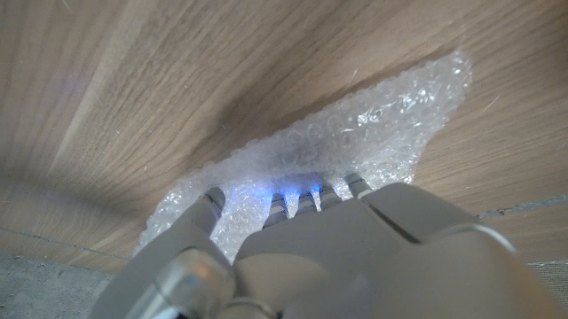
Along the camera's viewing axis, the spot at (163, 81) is 11.6 centimetres out.
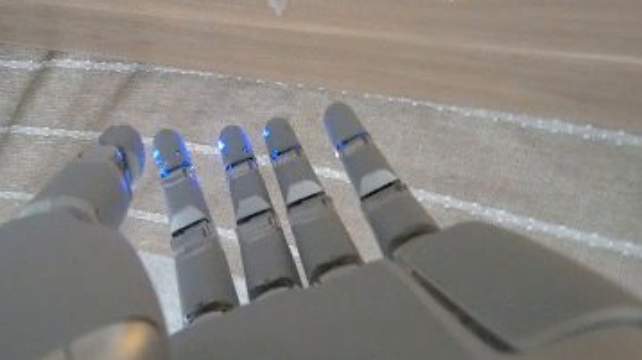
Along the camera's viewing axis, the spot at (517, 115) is 54.3 centimetres out.
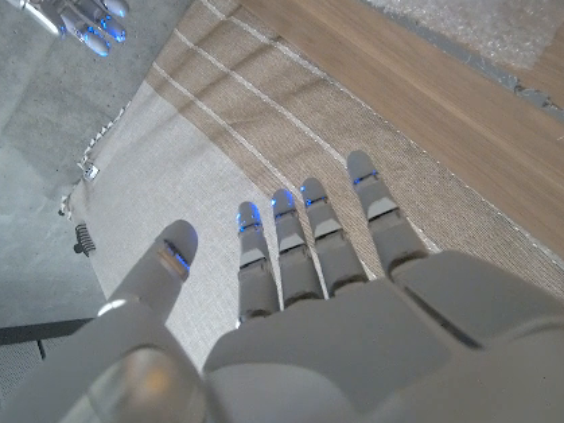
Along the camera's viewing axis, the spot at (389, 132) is 59.8 centimetres out.
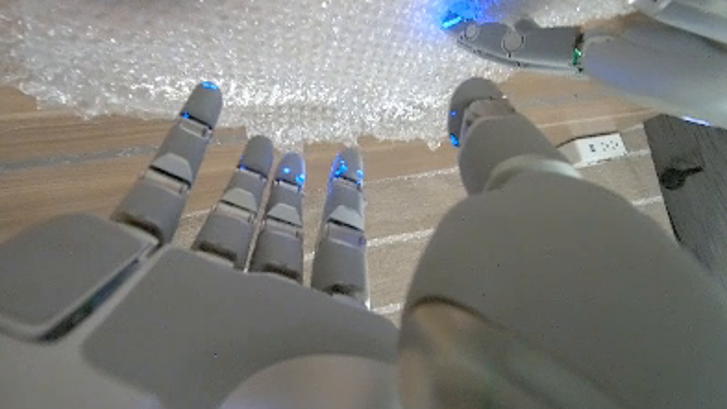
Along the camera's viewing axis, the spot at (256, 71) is 29.4 centimetres out.
